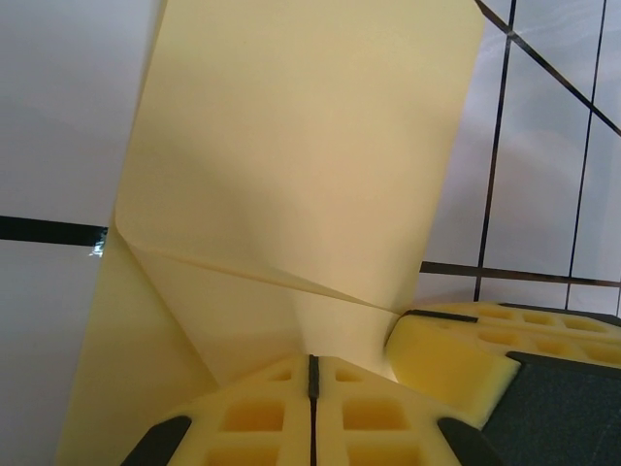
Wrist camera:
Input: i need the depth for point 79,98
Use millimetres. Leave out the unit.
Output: 69
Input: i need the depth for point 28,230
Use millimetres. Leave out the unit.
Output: 67
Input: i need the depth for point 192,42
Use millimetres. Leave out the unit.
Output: 81
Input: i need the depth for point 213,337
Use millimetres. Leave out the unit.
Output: 89
